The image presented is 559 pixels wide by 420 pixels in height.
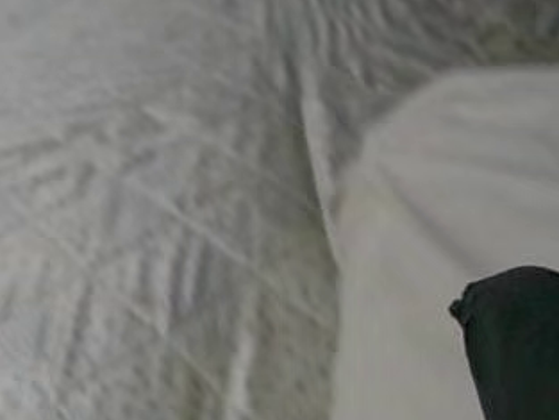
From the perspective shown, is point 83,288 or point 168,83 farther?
point 168,83

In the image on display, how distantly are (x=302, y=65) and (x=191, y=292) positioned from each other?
369 mm

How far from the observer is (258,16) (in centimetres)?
95.4

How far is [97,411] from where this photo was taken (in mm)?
501

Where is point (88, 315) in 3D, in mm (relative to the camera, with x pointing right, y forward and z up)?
(-155, 572, -86)

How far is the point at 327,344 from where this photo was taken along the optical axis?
0.552 meters

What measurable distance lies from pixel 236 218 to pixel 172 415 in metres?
0.214

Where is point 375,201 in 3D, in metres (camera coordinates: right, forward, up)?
(0.063, 0.505, 0.005)

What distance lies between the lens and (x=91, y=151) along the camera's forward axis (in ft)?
2.463

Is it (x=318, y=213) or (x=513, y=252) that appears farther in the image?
(x=318, y=213)

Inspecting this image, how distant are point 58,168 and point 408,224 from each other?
413mm

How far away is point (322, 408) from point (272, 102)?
390 millimetres

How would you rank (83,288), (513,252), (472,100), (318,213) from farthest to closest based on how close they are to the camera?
(318,213) > (83,288) > (472,100) > (513,252)

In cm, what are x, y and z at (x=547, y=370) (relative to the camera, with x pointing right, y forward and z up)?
(3.0, 8.7, -1.8)

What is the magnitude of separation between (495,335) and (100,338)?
493 mm

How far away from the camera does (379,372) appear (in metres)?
0.386

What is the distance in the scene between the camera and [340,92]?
81.5 centimetres

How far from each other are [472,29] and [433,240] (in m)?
0.536

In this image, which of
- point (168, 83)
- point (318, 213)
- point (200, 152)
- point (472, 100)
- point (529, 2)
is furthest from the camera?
point (529, 2)

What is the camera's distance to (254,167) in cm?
71.9

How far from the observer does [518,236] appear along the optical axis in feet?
1.306

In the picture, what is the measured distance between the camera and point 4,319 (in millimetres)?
569

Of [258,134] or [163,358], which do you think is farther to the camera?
[258,134]
